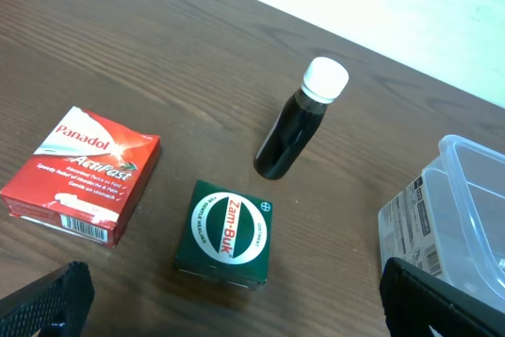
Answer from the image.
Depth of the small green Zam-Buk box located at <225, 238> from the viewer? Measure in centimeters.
21.1 cm.

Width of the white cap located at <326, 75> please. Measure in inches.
1.2 in.

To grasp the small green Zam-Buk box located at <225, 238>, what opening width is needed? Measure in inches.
2.4 in.

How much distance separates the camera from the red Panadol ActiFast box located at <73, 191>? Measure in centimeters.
19.4 cm.

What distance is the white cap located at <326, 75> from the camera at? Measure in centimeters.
21.8 cm.

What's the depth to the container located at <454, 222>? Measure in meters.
0.211 m.

